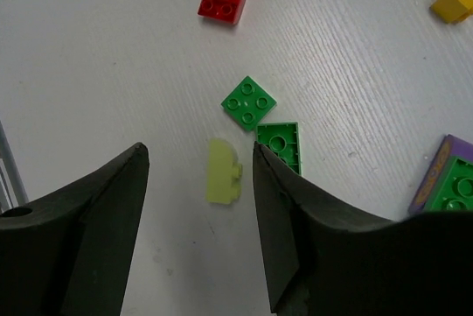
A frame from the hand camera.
<question>In standard image coordinates, is the x value of the purple brick located at (x=454, y=147) less than half the image width?</question>
<answer>no</answer>
<question>If a box is put right beside the lime green lego located at (x=225, y=170) on its right-hand side in the picture, is it horizontally closer to the purple brick located at (x=454, y=147) than the lime green lego located at (x=225, y=170) is?</question>
<answer>yes</answer>
